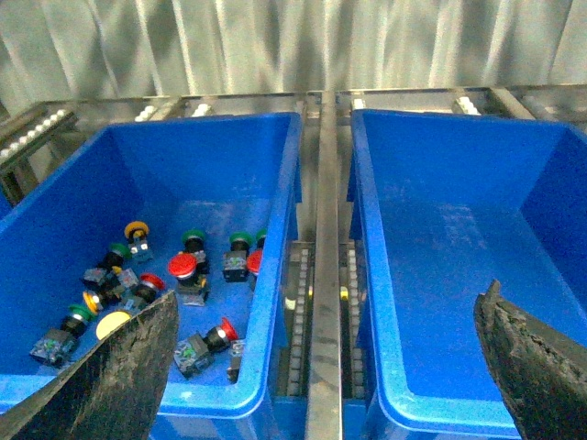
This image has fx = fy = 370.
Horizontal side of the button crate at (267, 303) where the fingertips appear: right
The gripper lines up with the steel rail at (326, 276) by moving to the right.
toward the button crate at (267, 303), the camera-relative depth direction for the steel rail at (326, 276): closer
